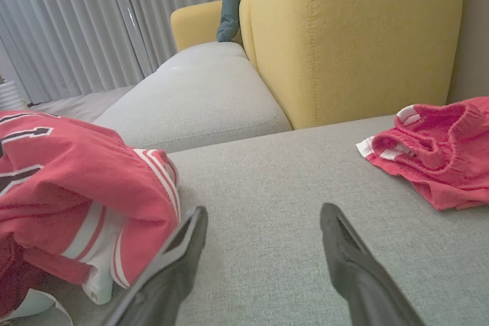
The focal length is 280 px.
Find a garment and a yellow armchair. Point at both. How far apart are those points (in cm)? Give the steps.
Garment: at (42, 191), depth ≈ 15.6 cm
Yellow armchair: at (351, 37), depth ≈ 48.9 cm
Offset across the image ≈ 39.1 cm
Depth offset = 48.9 - 15.6 = 33.3 cm
Straight-line distance = √(offset across the image² + depth offset²) = √(39.1² + 33.3²) = 51.4 cm
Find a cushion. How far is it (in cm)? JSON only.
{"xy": [229, 14], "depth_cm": 214.9}
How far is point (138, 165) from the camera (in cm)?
20.1
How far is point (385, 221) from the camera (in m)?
0.230
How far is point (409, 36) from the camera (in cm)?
49.2
